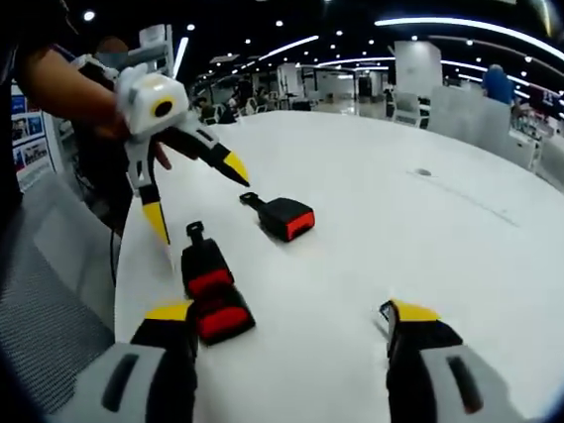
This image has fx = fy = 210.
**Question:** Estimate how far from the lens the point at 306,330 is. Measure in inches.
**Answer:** The distance between the lens and the point at 306,330 is 6.3 in.

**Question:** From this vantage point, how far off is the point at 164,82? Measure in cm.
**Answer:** The point at 164,82 lies at roughly 16.6 cm from the camera.

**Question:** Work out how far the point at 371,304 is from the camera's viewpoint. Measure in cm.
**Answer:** The point at 371,304 sits 17.0 cm from the camera.

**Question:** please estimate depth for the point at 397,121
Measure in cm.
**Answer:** The camera sees the point at 397,121 at a depth of 244.4 cm.

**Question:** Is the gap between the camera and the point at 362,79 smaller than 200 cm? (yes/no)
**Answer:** no

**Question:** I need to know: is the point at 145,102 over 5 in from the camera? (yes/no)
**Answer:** yes

